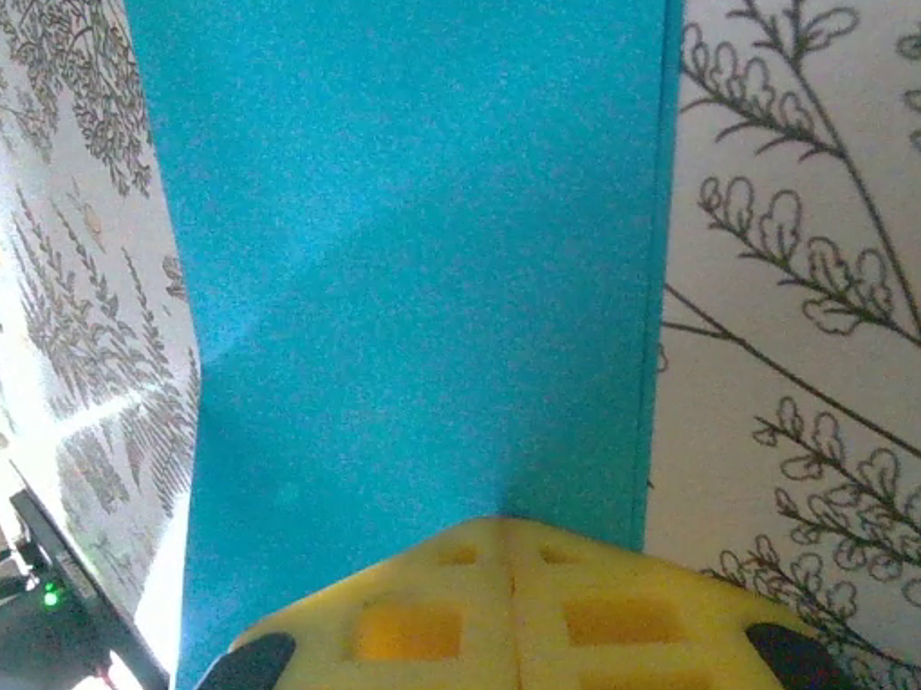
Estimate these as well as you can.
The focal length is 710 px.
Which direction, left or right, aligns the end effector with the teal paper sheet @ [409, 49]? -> left
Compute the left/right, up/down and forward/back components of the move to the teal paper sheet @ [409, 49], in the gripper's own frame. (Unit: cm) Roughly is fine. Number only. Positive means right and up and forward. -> [-1, 6, 1]
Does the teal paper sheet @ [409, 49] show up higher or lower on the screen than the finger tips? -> higher
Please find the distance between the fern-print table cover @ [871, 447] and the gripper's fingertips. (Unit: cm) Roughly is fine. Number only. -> 5
